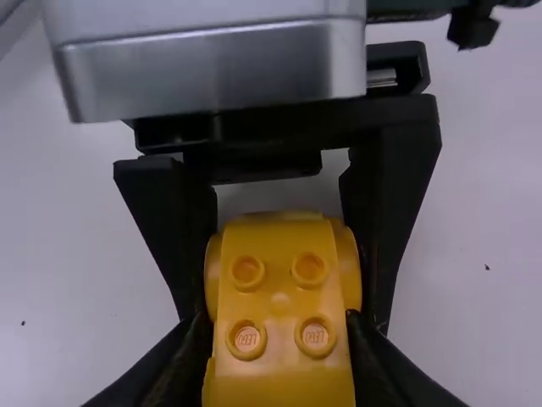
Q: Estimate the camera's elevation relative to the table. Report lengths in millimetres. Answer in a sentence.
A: It's 140mm up.
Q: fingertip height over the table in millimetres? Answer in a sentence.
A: I'd estimate 42mm.
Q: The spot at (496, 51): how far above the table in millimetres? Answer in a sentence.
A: It's 0mm up.
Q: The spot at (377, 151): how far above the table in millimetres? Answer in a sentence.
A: Its height is 68mm.
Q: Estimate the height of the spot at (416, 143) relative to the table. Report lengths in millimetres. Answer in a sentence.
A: It's 70mm up.
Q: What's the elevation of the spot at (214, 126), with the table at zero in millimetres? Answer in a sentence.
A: It's 74mm up.
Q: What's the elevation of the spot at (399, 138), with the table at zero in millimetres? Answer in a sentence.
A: It's 72mm up.
